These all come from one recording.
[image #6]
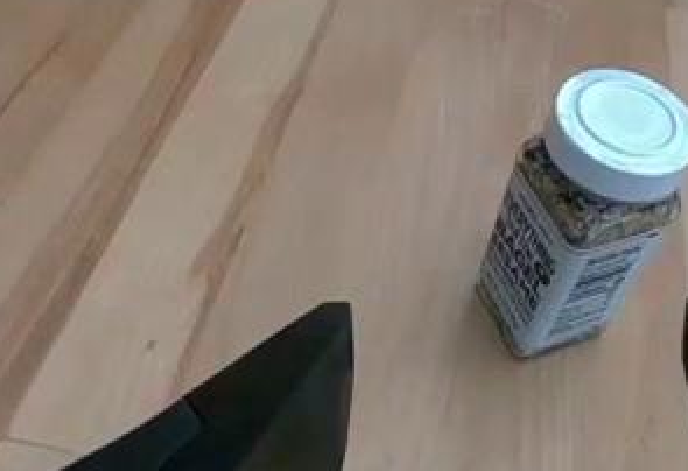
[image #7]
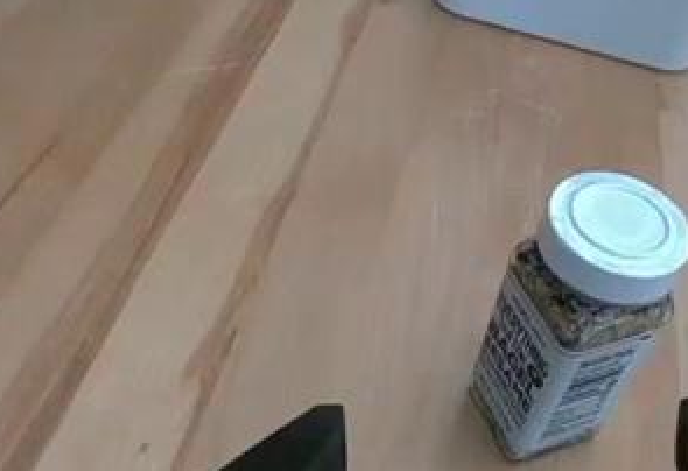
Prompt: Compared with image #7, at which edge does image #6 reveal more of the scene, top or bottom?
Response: bottom

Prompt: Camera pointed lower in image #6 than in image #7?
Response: yes

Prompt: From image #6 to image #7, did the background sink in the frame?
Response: yes

